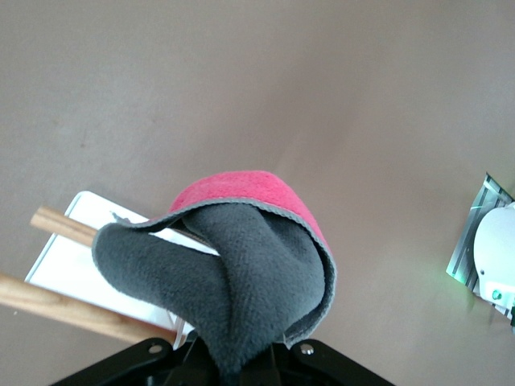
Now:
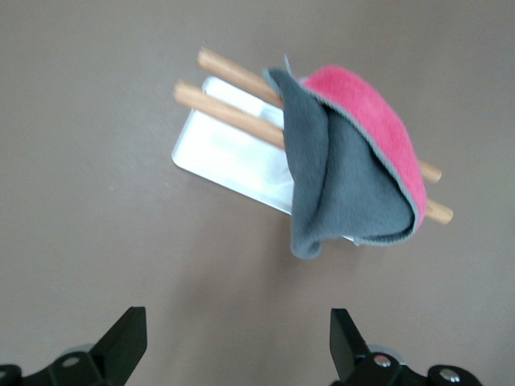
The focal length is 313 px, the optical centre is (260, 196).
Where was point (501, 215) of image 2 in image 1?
[383, 323]
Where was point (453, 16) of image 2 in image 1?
[353, 130]
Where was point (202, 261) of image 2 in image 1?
out of view
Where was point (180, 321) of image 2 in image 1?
out of view
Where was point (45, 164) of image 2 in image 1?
out of view
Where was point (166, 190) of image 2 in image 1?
[15, 321]
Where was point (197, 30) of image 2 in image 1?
[74, 135]
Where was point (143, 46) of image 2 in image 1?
out of view
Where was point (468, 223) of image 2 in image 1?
[352, 333]
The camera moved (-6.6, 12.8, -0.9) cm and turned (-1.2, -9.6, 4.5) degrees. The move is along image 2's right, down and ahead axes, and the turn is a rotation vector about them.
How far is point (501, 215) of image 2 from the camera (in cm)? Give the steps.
Match in image 1: (383, 323)
Lens distortion: small
With the camera's turn undone = (383, 323) rotated by (1.2, 9.6, -4.5) degrees = (458, 313)
Disparity in y = 313 - 215 = 98 px
Pixels from centre = 313 - 196 = 117 px
Depth = (focal length · move down - pixels from centre · move ahead) / disparity = (313 · 12.8 - 117 · (-0.9)) / 98 = (4006.4 - (-105.3)) / 98 = 4111.7 / 98 = 42.0 cm
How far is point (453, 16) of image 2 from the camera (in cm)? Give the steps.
Match in image 1: (353, 130)
Lens distortion: small
With the camera's turn undone = (353, 130) rotated by (1.2, 9.6, -4.5) degrees = (408, 109)
Disparity in y = 109 - 16 = 93 px
Pixels from centre = 109 - 196 = -87 px
Depth = (focal length · move down - pixels from centre · move ahead) / disparity = (313 · 12.8 - (-87) · (-0.9)) / 93 = (4006.4 - 78.3) / 93 = 3928.1 / 93 = 42.2 cm
